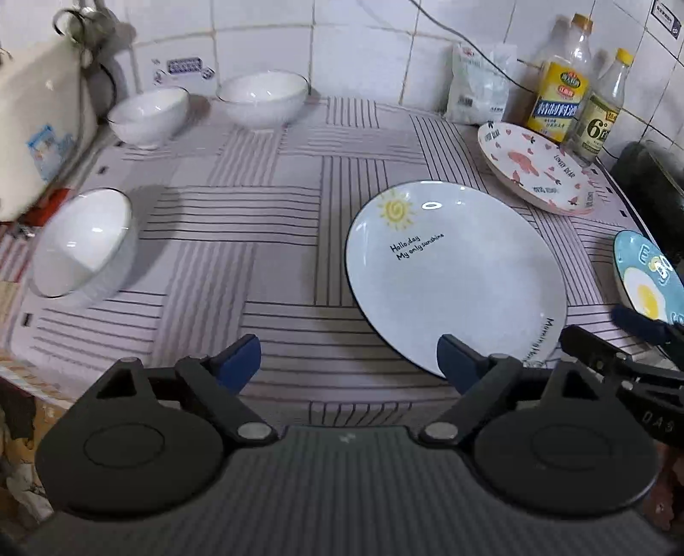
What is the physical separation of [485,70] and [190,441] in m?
0.52

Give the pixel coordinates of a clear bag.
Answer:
[479, 86]

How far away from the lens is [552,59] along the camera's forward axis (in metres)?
0.34

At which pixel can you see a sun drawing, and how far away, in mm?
(396,209), 292 mm

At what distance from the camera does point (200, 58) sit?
387mm

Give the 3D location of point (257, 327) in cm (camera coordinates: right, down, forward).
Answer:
(-6.7, 4.7, 23.5)

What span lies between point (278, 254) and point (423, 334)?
0.14m

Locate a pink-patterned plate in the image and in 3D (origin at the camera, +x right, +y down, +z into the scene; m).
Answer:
(539, 169), at (0.290, -0.143, 0.400)

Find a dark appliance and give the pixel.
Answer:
(650,184)

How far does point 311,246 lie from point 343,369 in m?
0.11

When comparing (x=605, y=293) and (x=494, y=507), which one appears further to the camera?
(x=605, y=293)

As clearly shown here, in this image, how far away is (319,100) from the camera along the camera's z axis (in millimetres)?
450

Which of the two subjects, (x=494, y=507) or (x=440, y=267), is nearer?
(x=494, y=507)

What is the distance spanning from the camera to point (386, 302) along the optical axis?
24.6cm

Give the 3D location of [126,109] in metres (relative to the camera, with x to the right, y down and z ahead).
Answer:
(-0.314, -0.224, 0.340)

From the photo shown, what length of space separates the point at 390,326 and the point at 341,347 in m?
0.04

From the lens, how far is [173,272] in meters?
0.26

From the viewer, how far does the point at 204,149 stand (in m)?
0.36

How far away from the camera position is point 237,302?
24.6 centimetres

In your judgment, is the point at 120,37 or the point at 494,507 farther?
the point at 120,37

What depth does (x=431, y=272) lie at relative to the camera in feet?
0.91

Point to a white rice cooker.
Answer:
(39, 128)
